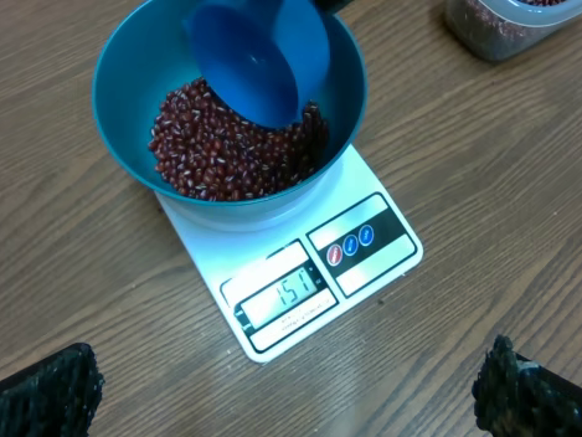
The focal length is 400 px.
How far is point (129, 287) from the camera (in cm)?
30.4
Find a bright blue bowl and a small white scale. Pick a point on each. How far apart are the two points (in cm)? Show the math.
Bright blue bowl: pixel (144, 63), depth ≈ 28.1 cm
Small white scale: pixel (291, 267), depth ≈ 29.3 cm
Offset in the image plane ≈ 17.6 cm
Depth offset = 29.3 − 28.1 = 1.2 cm
Total distance = √(offset in the image plane² + depth offset²) = √(17.6² + 1.2²) = 17.6 cm
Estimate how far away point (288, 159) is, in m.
0.285
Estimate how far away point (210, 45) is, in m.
0.257
